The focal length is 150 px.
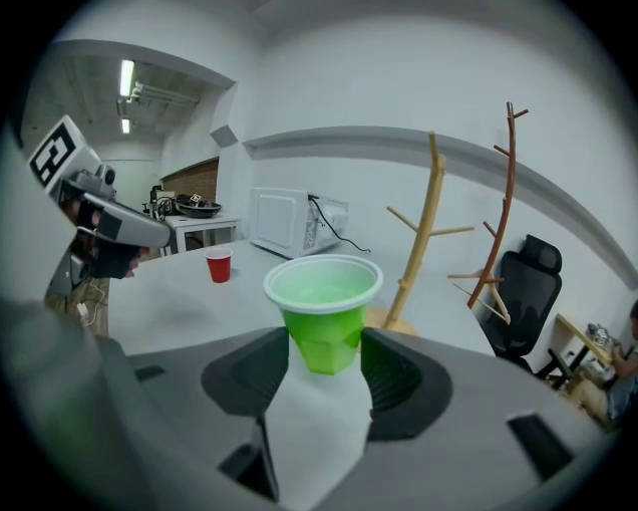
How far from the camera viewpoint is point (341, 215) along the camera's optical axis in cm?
70.5

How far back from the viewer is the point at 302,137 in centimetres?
100.9

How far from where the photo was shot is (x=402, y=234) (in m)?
0.869

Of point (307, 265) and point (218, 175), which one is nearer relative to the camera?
point (307, 265)

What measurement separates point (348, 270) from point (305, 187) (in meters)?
1.164

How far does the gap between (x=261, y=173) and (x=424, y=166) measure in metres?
1.381

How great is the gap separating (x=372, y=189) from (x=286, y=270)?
975mm

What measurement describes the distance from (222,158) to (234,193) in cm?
49.2

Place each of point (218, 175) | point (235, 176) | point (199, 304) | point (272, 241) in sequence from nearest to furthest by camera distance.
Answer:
1. point (199, 304)
2. point (272, 241)
3. point (235, 176)
4. point (218, 175)

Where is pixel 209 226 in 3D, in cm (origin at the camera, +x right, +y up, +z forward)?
(-85.5, 22.4, 102.7)

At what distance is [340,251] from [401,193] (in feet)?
1.773

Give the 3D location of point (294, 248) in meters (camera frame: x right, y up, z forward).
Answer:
(-0.088, 0.025, 0.539)

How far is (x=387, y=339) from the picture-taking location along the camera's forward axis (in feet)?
0.273

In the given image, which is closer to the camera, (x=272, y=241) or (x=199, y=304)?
(x=199, y=304)

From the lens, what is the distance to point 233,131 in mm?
1077

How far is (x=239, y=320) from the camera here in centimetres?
26.2

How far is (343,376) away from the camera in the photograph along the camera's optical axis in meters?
0.190

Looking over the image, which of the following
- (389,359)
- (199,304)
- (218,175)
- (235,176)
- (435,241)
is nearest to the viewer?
(389,359)

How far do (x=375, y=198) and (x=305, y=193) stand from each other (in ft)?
2.039

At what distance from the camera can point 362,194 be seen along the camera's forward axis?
941 millimetres

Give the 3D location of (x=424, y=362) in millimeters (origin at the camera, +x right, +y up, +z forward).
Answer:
(49, -50, 53)

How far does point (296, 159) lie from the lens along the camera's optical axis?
1.121 meters

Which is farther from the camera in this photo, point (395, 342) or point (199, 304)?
point (199, 304)
